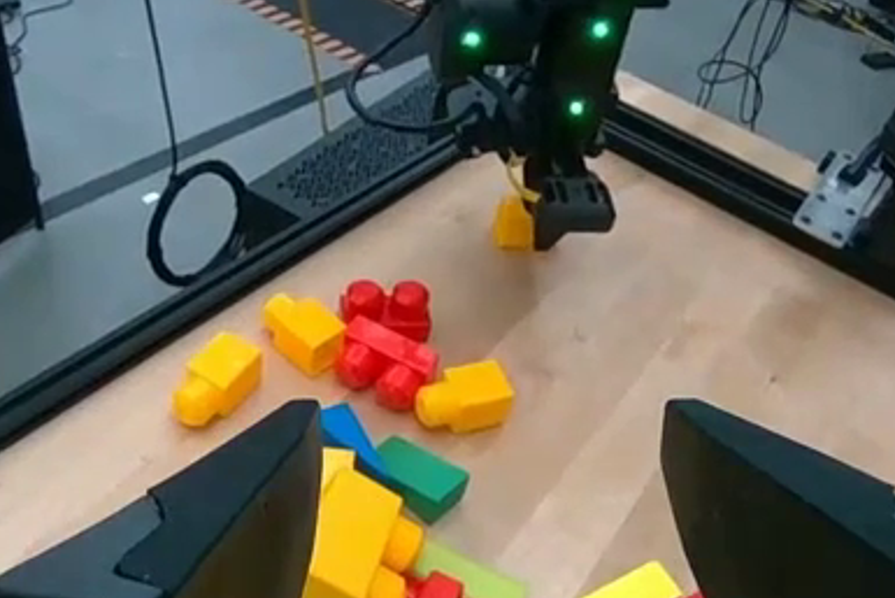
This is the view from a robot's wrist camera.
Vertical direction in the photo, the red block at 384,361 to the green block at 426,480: down.
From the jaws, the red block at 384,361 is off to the left as seen in the photo.
